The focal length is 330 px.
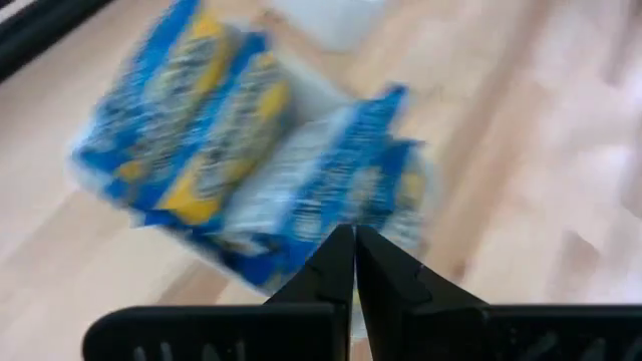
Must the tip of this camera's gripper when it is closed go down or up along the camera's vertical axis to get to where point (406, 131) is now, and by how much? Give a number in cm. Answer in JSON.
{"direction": "up", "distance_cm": 7.4}

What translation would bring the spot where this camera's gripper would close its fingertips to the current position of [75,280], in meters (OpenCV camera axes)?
(-0.186, 0.049, 0.118)

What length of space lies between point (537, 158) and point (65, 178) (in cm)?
46.2

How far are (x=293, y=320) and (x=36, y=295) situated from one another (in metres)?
0.27

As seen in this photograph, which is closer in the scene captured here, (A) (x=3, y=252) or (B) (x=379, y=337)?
(B) (x=379, y=337)

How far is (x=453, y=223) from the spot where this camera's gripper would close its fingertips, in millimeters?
246

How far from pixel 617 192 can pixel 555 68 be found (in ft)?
0.57

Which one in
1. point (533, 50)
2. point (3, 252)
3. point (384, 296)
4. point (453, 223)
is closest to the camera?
point (384, 296)

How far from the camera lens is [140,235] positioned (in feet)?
0.81

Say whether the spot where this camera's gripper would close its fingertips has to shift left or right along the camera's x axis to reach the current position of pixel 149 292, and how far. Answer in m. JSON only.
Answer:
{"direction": "left", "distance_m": 0.139}

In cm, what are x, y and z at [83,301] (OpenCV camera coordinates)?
(-16.9, 8.2, 22.6)

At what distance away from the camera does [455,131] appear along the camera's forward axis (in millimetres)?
352

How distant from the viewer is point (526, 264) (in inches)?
13.14

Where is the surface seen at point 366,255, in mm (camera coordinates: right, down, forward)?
(11, 18, 85)

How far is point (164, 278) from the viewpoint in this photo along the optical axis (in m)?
0.24

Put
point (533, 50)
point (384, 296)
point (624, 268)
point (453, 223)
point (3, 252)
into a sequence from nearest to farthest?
1. point (384, 296)
2. point (3, 252)
3. point (453, 223)
4. point (624, 268)
5. point (533, 50)

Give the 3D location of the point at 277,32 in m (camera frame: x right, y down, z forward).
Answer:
(-0.047, -0.152, 0.323)

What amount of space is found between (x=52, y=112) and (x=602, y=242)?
1.827 ft

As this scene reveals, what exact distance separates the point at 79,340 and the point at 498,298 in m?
0.35

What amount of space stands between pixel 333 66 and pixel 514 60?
0.798 ft

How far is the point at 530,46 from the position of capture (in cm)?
41.8

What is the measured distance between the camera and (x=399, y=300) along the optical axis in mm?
62

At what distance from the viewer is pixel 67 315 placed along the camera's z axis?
22.1cm

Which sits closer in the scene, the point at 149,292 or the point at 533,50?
the point at 149,292

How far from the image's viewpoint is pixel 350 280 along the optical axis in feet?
0.23

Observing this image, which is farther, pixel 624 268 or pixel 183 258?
pixel 624 268

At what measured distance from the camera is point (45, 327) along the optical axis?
21.6 cm
